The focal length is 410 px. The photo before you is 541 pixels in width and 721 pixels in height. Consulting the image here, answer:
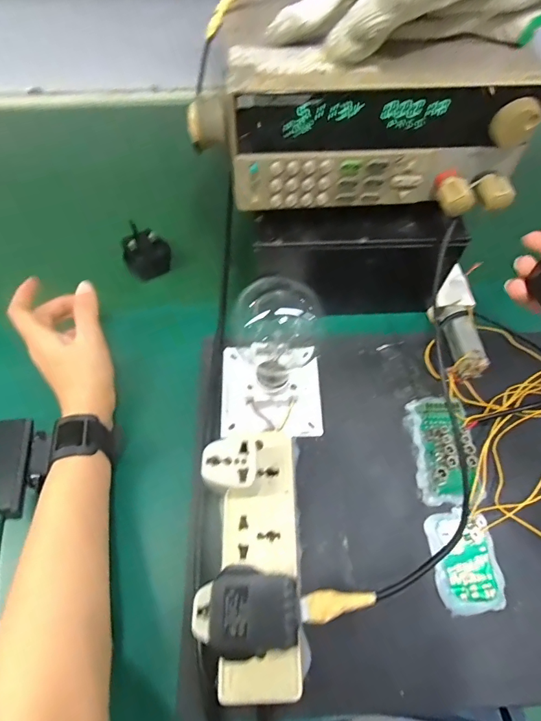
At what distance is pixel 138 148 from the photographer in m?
0.785

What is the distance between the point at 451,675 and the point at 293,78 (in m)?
0.407

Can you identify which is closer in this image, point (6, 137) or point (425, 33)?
point (425, 33)

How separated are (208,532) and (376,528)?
131 millimetres

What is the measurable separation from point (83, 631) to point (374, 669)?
0.635ft

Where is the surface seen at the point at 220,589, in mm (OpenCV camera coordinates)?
(-28, 127, 228)

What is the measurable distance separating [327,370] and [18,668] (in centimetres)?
29.4

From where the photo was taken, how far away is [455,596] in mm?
299

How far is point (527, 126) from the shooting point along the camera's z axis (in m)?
0.269

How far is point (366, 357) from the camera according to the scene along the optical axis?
0.398 metres

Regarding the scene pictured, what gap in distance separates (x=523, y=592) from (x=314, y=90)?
379 mm

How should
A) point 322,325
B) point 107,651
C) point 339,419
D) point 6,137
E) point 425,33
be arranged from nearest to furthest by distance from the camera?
1. point 107,651
2. point 425,33
3. point 339,419
4. point 322,325
5. point 6,137

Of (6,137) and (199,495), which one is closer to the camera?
(199,495)

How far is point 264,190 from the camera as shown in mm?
306

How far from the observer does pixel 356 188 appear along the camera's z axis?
1.018 ft

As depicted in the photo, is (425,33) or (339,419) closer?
(425,33)

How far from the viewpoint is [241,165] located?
0.292 metres

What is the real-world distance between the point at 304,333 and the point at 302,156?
0.525 ft

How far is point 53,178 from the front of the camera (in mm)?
738

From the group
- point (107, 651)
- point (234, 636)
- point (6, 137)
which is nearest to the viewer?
point (234, 636)

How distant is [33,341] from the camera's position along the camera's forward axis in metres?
0.338

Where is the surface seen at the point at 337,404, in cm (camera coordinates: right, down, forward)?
(6.1, 4.0, 37.1)

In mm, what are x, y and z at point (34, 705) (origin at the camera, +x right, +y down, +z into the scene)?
(-116, 170, 204)
